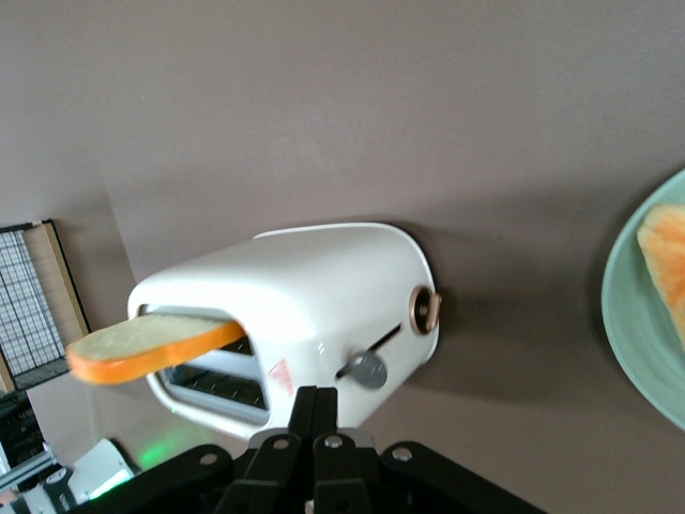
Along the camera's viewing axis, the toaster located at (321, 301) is 246 millimeters out.
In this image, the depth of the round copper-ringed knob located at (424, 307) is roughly 315 millimeters.
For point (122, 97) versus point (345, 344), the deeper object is point (122, 97).
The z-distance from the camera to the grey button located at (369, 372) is 237 millimeters.
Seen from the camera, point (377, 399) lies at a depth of 275 millimeters.
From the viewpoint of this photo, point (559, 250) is 287 millimeters away.
